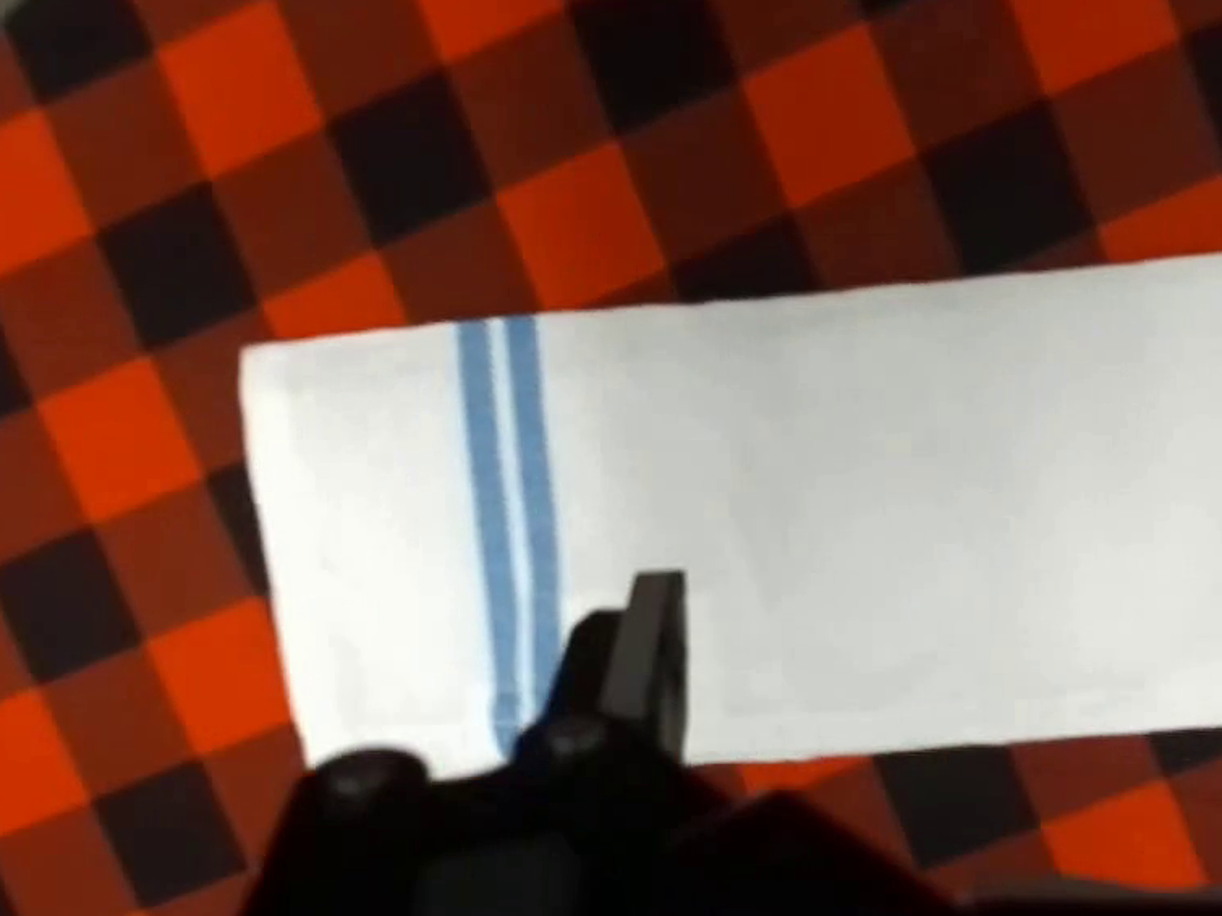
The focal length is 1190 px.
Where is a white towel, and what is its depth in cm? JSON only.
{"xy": [1009, 497], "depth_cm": 35.7}
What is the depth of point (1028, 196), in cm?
34.8
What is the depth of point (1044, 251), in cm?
35.0
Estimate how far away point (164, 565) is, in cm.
37.8
